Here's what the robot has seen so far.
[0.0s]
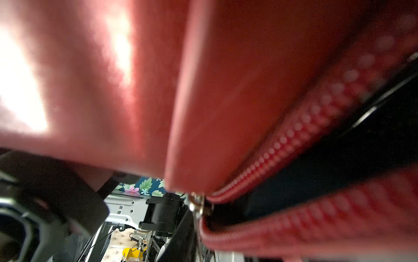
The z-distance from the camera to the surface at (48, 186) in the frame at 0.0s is 6 centimeters.
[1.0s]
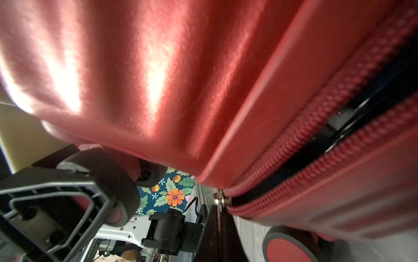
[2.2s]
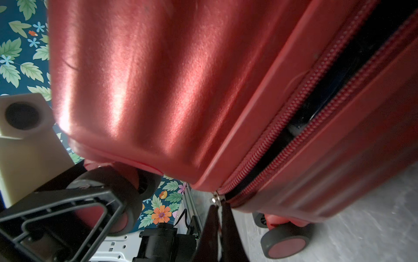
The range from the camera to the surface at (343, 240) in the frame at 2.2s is 15 centimeters.
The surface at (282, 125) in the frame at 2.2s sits 7 centimeters from the camera.
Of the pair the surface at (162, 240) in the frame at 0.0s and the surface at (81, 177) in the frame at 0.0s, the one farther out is the surface at (162, 240) in the frame at 0.0s.
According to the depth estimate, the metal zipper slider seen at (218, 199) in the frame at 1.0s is 9 centimeters from the camera.
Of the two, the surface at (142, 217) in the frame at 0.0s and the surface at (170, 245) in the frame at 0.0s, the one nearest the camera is the surface at (170, 245) in the frame at 0.0s.
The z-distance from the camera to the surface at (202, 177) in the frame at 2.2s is 9 centimeters.
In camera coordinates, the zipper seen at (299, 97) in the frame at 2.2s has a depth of 6 centimeters.
